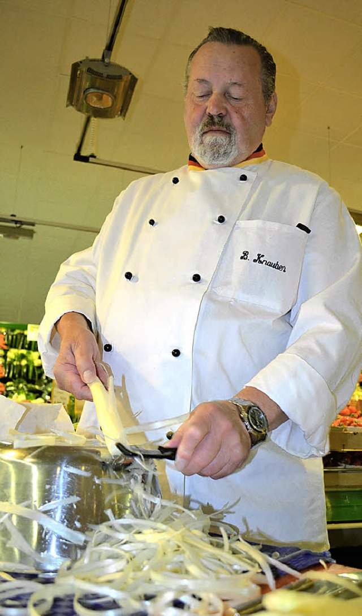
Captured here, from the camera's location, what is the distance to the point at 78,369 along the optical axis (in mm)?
1241

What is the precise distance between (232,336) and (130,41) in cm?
357

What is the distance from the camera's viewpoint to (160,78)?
184 inches

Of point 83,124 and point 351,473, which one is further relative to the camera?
point 83,124

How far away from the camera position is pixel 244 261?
1508mm

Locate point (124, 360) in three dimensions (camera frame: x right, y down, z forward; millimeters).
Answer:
(-153, 140, 1478)

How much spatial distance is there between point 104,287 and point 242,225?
0.45 meters

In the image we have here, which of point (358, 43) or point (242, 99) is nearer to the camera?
point (242, 99)

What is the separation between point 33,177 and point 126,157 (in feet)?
4.63

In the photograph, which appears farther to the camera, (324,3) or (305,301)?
(324,3)

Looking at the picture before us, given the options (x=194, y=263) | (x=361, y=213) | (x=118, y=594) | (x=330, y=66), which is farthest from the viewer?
(x=361, y=213)

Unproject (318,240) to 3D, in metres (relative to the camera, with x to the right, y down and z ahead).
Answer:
(0.37, -0.19, 1.50)

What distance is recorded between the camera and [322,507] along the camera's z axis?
1.35 metres

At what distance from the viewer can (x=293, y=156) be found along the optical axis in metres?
5.90

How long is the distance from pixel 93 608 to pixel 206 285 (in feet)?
3.12

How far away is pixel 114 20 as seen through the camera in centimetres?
387

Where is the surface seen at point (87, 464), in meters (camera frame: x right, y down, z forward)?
(-0.14, 0.24, 0.83)

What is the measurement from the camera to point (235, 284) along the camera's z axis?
4.84 feet

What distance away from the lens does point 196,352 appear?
4.57 ft

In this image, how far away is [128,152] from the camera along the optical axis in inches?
233

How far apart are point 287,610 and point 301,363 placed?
26.1 inches

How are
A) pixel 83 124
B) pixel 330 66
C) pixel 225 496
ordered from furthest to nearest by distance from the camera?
pixel 83 124
pixel 330 66
pixel 225 496

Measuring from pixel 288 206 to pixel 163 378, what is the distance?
0.63 metres
